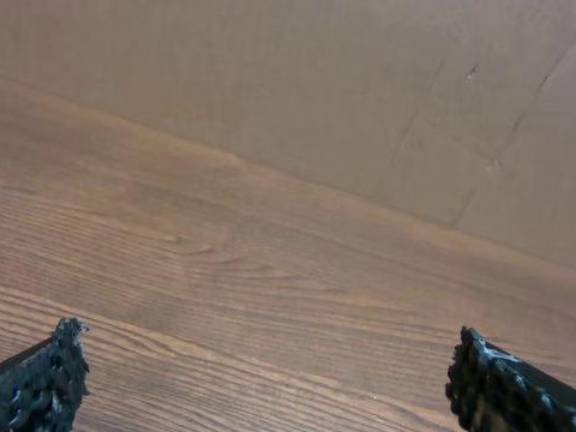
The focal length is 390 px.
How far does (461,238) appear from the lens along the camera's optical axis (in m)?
0.631

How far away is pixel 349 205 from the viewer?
23.35 inches

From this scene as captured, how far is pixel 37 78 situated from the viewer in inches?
22.71

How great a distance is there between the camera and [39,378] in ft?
0.249

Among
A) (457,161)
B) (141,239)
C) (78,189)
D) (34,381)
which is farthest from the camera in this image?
(457,161)

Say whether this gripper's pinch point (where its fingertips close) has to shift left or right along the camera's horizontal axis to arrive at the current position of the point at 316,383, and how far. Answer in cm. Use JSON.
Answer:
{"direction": "right", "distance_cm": 2.6}

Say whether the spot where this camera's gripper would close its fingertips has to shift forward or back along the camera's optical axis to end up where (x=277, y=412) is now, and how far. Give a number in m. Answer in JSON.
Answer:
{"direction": "forward", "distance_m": 0.174}

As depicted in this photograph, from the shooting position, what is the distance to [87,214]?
14.78 inches

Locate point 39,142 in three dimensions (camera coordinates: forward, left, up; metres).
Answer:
(0.456, 0.300, 0.089)

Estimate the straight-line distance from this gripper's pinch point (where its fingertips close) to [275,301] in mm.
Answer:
270

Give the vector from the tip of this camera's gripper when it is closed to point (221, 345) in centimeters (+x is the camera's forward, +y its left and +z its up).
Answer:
(20.5, 4.7, -6.6)

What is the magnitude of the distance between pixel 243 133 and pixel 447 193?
339 mm

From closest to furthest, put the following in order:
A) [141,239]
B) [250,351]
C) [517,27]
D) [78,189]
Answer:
1. [250,351]
2. [141,239]
3. [78,189]
4. [517,27]

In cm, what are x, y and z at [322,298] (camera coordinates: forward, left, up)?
(38.9, -3.4, -8.2)

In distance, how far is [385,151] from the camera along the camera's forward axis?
607 millimetres

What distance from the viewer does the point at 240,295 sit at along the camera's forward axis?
1.160 feet

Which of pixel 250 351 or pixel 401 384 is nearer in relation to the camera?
pixel 250 351

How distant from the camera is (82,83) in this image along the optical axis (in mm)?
577

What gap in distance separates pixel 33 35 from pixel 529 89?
716 millimetres

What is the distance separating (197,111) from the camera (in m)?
0.590

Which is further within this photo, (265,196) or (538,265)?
(538,265)

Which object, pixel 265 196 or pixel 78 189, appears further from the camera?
pixel 265 196

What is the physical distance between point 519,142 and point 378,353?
42.6cm

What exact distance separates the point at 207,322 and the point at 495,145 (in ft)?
1.666

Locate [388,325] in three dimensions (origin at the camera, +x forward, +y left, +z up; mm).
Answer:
(387, -98, -108)

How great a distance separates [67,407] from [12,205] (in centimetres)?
33.8

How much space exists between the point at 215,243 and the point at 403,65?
365mm
